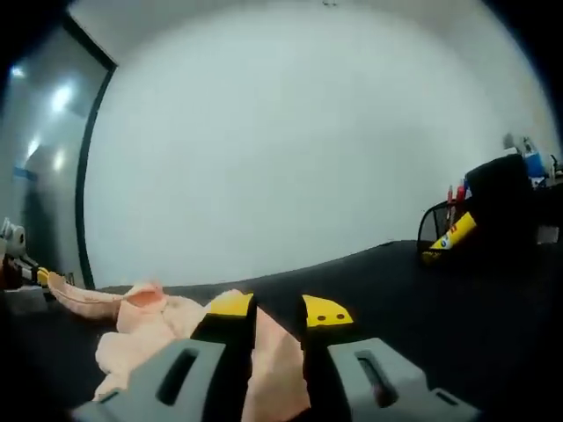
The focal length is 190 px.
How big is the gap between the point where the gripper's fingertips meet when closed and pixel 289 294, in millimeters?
224

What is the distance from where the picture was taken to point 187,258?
52.8 cm

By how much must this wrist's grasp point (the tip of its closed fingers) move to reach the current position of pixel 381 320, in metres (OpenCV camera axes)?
(0.098, 0.063, 0.026)

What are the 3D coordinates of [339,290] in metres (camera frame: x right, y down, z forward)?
(0.098, 0.133, 0.279)

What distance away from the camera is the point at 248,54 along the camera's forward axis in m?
0.580

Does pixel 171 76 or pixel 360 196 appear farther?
pixel 171 76

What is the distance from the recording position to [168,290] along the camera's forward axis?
0.480m

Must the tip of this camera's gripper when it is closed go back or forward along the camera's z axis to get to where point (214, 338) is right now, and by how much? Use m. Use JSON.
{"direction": "back", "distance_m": 0.069}

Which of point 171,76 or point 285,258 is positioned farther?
point 171,76

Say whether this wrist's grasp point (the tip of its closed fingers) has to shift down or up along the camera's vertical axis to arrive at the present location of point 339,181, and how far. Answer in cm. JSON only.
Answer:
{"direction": "up", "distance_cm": 14.3}

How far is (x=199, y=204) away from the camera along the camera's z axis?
540 mm

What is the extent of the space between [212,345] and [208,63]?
941mm

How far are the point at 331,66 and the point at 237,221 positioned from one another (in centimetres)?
69.4

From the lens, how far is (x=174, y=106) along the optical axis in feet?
1.890

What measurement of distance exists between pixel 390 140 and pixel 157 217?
841 millimetres

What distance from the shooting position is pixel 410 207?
1.647 ft

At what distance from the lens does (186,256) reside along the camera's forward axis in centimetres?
52.9

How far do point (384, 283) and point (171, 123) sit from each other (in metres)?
0.805

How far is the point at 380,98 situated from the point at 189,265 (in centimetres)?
90.0

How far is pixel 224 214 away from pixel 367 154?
480 mm

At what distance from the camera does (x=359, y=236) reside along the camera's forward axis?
0.507 m

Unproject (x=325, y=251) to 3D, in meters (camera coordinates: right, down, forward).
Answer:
(0.129, 0.116, 0.509)

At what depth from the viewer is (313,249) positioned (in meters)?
0.512

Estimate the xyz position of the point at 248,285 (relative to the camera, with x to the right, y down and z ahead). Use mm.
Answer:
(-81, 189, 444)
